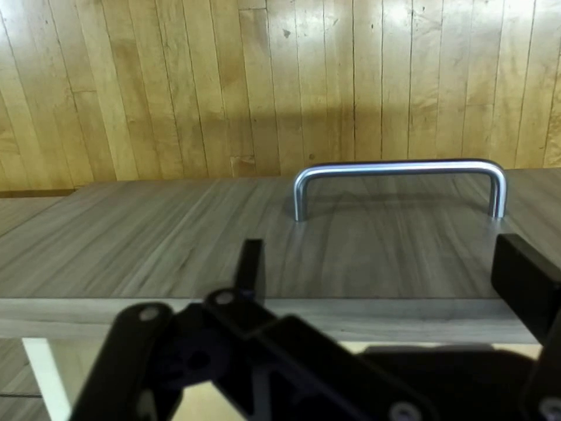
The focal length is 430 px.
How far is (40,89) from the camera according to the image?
0.99 meters

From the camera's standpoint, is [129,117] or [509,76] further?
[129,117]

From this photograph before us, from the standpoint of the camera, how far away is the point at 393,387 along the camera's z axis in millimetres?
75

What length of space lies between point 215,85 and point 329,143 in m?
0.28

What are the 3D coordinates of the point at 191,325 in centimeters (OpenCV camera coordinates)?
(-2.3, 3.0, 11.4)

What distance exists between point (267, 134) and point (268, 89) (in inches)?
3.84

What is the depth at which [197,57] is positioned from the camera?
0.92 meters

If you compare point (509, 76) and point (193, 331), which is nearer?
point (193, 331)

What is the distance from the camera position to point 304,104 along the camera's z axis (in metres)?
0.94

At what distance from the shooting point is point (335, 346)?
0.09 meters

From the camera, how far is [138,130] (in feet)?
3.26

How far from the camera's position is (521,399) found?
0.237 ft

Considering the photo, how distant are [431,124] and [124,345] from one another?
92.2cm

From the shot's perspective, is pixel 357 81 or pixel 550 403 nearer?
pixel 550 403

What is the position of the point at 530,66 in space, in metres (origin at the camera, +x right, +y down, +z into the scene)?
(0.509, -0.292, 0.852)

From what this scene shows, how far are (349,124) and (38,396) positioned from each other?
0.74 meters

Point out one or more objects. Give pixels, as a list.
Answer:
- metal handle [400, 168]

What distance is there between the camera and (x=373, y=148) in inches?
37.40
